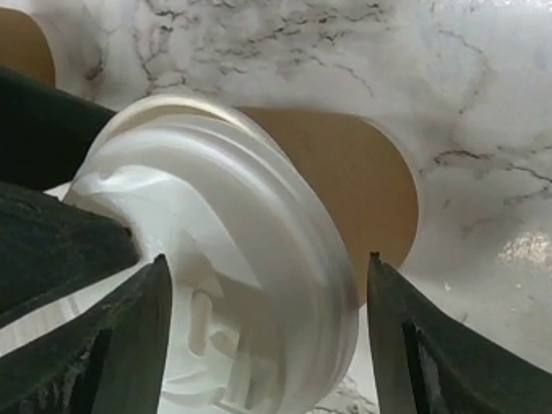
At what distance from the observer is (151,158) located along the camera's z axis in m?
0.150

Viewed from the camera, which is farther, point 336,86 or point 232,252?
point 336,86

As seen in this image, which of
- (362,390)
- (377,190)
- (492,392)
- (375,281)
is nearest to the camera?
(492,392)

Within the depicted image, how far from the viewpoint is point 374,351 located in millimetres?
141

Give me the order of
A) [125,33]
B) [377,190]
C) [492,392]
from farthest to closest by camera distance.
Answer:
[125,33], [377,190], [492,392]

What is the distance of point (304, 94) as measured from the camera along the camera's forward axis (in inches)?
9.69

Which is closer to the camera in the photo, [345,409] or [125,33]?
[345,409]

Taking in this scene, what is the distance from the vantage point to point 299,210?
0.462 feet

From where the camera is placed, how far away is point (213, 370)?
0.148 meters

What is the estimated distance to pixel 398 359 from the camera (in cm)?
10.7

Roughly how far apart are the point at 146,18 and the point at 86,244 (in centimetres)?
16.7

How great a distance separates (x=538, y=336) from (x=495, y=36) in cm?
10.0

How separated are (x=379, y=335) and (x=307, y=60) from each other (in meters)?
0.139

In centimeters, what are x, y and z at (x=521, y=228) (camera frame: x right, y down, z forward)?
(8.1, 0.7, 20.7)

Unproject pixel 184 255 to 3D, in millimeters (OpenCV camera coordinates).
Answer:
(-21, 11, 147)

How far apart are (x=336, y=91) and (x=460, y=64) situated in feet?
0.159

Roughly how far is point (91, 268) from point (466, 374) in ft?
0.325

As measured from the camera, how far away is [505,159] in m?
0.206

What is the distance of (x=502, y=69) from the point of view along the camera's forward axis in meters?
0.201

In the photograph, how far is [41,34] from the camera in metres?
0.316

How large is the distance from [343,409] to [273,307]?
14.5 cm

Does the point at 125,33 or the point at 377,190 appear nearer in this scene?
the point at 377,190

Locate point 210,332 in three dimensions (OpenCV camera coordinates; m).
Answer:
(-0.015, 0.028, 0.146)
